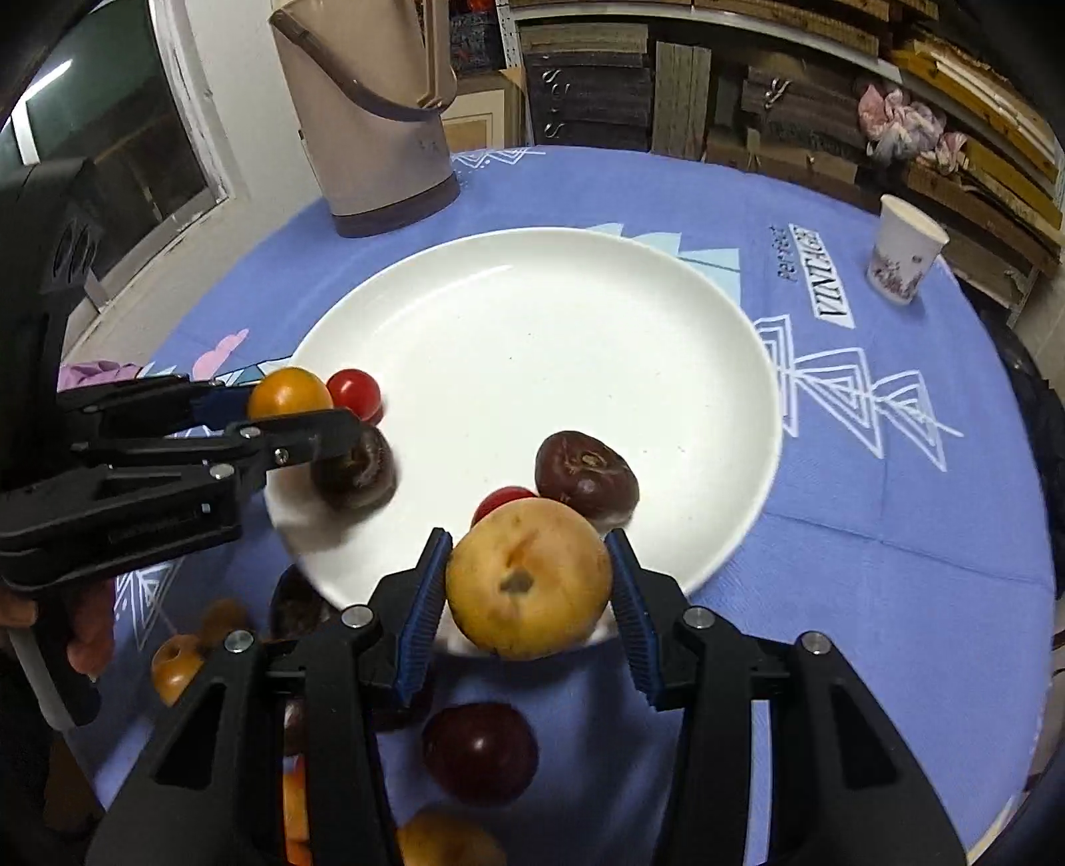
**Am I right that the yellow fruit @ [530, 572] is wider than 10 cm? Format: JSON**
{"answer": false}

**What depth does the camera see the yellow fruit @ [530, 572] at in cm? Format: JSON**
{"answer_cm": 9.8}

**Say the depth of the plate. I need it in cm. Format: JSON**
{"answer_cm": 24.0}

